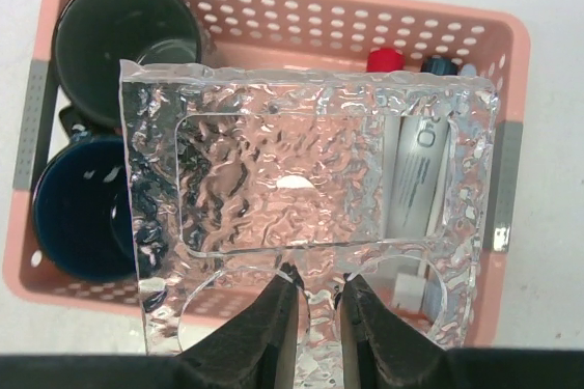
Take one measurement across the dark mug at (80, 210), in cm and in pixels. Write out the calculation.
Real size ≈ 8.7 cm
Edges: (74, 136), (87, 280)
Apparent size = √((87 − 74)² + (280 − 136)²) = 145 px
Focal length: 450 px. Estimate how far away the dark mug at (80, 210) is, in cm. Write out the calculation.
Depth = focal length × real size / apparent size = 450 × 8.7 / 145 = 27.0 cm
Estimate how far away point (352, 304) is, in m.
0.108
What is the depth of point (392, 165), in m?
0.132
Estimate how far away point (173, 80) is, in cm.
11.0
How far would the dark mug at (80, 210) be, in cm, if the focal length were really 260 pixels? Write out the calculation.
Depth = focal length × real size / apparent size = 260 × 8.7 / 145 = 15.6 cm
